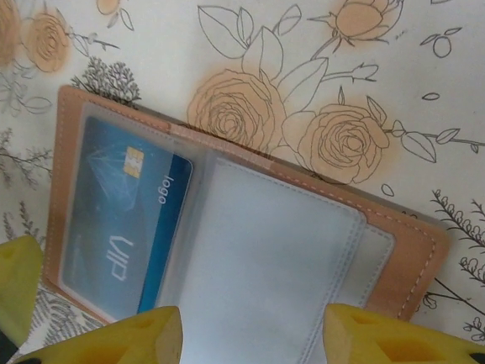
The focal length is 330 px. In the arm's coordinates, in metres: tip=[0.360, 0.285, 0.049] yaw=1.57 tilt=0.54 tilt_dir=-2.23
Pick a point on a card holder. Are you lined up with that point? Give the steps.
Card holder: pixel (275, 243)
Where the gripper would land: (288, 282)
Error right in the picture ~ -0.005 m
Error up in the picture ~ 0.014 m
Picture right, in the arm's axes = (cos(yaw), sin(yaw)) = (cos(1.57), sin(1.57)) = (0.001, 1.000)
Picture up, in the arm's axes = (-sin(yaw), cos(yaw)) = (-1.000, 0.001)
Move = error right * picture right + error up * picture up = -0.005 * (0.001, 1.000) + 0.014 * (-1.000, 0.001) = (-0.014, -0.005) m
Target = tip + move = (0.360, 0.285) + (-0.014, -0.005) = (0.346, 0.280) m
Distance to move = sqrt((-0.014)**2 + (-0.005)**2) = 0.015 m
Lined up (within 0.02 m)? 0.015 < 0.02, so yes
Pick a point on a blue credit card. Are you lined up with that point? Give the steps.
Blue credit card: pixel (133, 182)
Where the gripper would land: (288, 282)
Error right in the picture ~ -0.064 m
Error up in the picture ~ 0.037 m
Picture right, in the arm's axes = (cos(yaw), sin(yaw)) = (cos(1.57), sin(1.57)) = (0.001, 1.000)
Picture up, in the arm's axes = (-sin(yaw), cos(yaw)) = (-1.000, 0.001)
Move = error right * picture right + error up * picture up = -0.064 * (0.001, 1.000) + 0.037 * (-1.000, 0.001) = (-0.037, -0.064) m
Target = tip + move = (0.360, 0.285) + (-0.037, -0.064) = (0.323, 0.221) m
Distance to move = sqrt((-0.037)**2 + (-0.064)**2) = 0.074 m
Lined up (within 0.02 m)? 0.074 >= 0.02, so no
